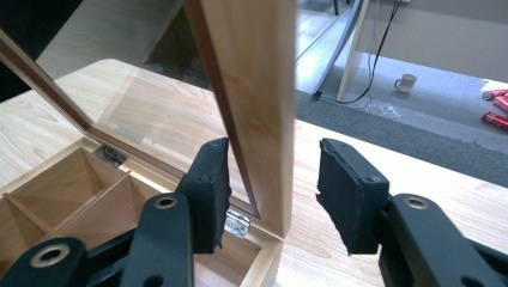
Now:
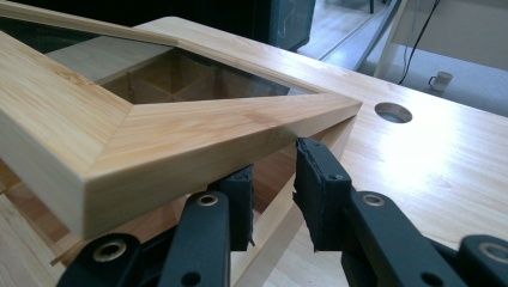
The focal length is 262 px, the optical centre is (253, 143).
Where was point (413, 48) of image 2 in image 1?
[377, 55]
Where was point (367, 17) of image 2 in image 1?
[332, 19]
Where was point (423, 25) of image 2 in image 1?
[384, 34]
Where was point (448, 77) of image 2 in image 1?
[413, 79]
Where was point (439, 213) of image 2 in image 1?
out of view
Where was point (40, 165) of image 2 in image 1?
out of view
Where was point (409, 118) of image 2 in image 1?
hidden
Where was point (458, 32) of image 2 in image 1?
[417, 40]
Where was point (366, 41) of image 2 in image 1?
[332, 44]
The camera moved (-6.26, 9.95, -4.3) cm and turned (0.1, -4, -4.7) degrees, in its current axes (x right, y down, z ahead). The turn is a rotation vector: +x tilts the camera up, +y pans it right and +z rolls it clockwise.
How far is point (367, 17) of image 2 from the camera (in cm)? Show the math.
Same point in image 1: (332, 19)
Lens distortion: small
With the camera's turn undone = (332, 19) rotated by (-0.1, 4, 4.7) degrees = (363, 24)
Disparity in y = 24 − 17 = 7 px, too small to triangulate
Depth by eye ≈ 275.6 cm
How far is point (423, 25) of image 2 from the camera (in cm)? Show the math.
Same point in image 1: (384, 34)
Lens distortion: small
With the camera's turn undone = (384, 34) rotated by (-0.1, 4, 4.7) degrees = (417, 42)
Disparity in y = 42 − 25 = 17 px
Pixels from centre = 42 − 143 = -101 px
Depth = (focal length × move down − pixels from centre × move ahead) ÷ disparity = (262 × 9.95 − (-101) × (-4.3)) ÷ 17 = (2606.9 − 434.3) ÷ 17 = 2172.6 ÷ 17 = 127.8 cm
